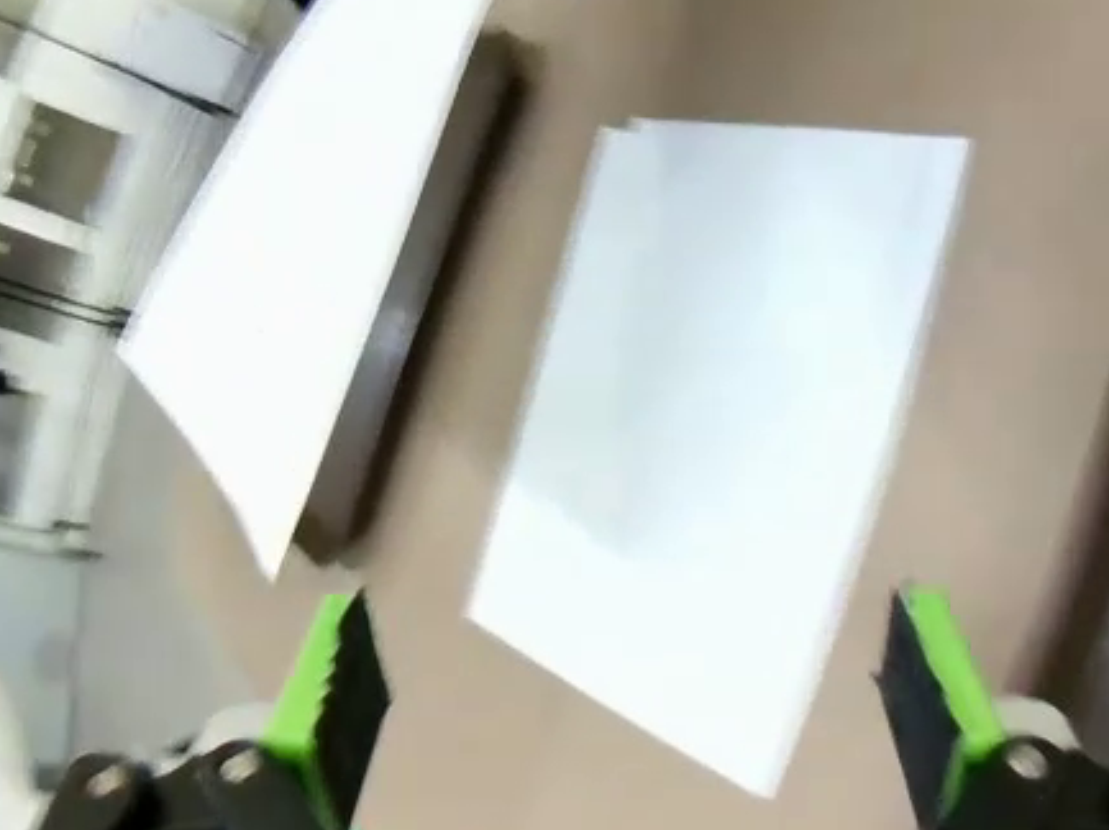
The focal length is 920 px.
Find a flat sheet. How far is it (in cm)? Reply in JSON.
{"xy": [726, 426], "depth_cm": 42.6}
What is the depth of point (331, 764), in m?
0.105
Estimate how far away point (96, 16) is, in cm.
348.5
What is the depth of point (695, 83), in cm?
50.2
